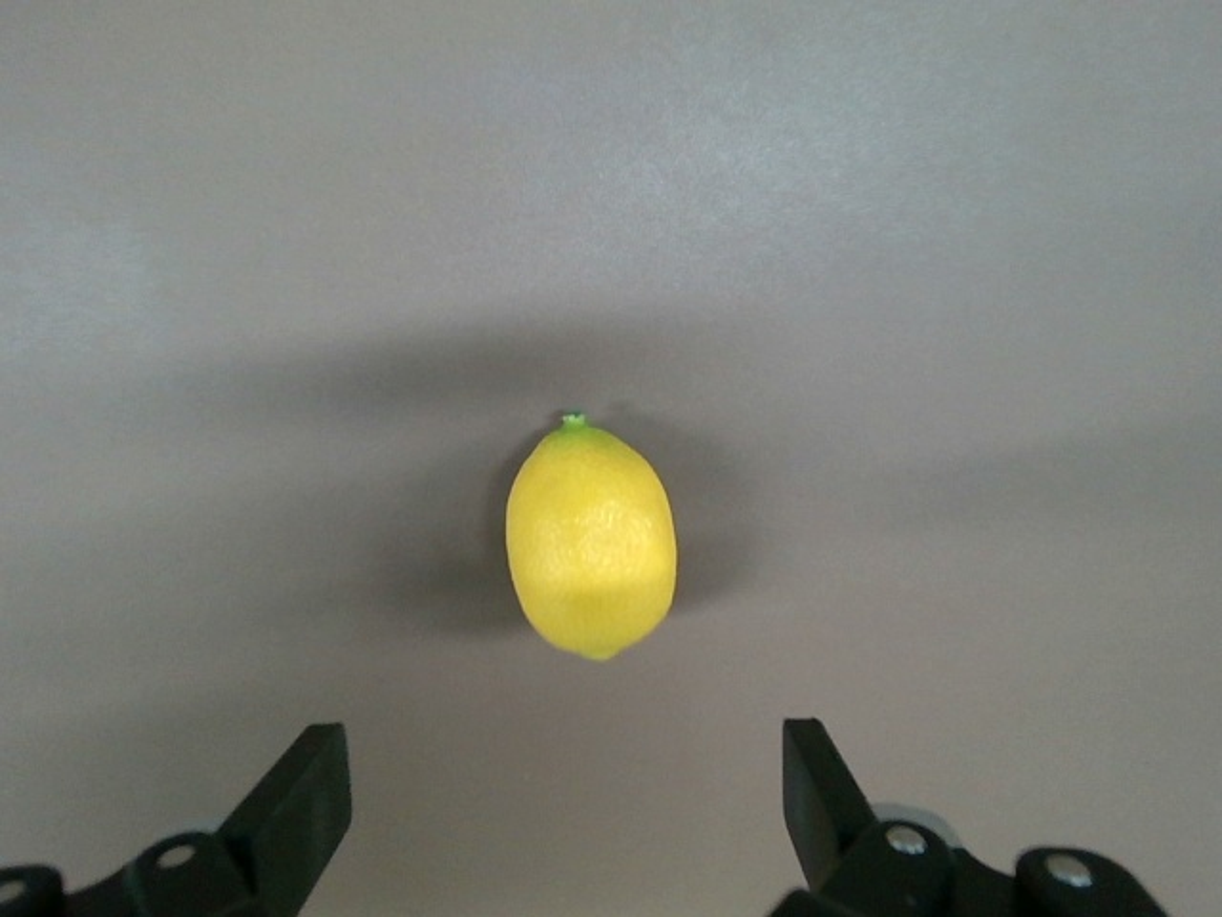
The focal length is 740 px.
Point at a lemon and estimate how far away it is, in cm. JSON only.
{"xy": [590, 543], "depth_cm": 25.4}
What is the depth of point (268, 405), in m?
0.304
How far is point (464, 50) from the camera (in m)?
0.268
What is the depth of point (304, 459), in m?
0.310
